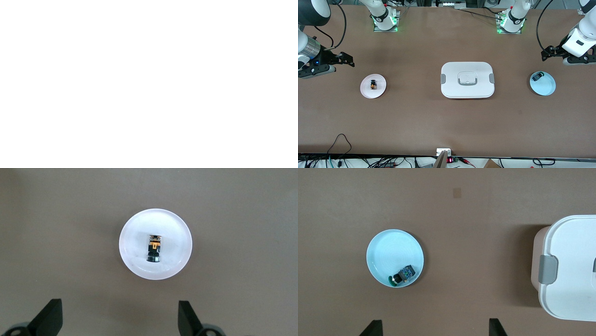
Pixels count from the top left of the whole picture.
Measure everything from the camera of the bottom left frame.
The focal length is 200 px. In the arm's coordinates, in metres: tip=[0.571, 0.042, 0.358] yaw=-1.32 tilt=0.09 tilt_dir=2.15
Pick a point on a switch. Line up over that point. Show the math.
Switch: pixel (154, 248)
Where the gripper would land: (140, 236)
Offset right in the image ≈ 0.035 m
Offset up in the image ≈ -0.025 m
Image right, in the arm's axes = (cos(yaw), sin(yaw)) = (cos(-1.32), sin(-1.32)) = (0.248, -0.969)
Image up, in the arm's axes = (-sin(yaw), cos(yaw)) = (0.969, 0.248)
Move = offset right × image right + offset up × image up = 0.035 × (0.248, -0.969) + (-0.025) × (0.969, 0.248) = (-0.016, -0.040) m
New position = tip + move = (0.571, 0.042) + (-0.016, -0.040) = (0.555, 0.002) m
Length of the move = √((-0.016)² + (-0.040)²) = 0.043 m
Already lined up (within 0.02 m)? 0.043 ≥ 0.02, so no
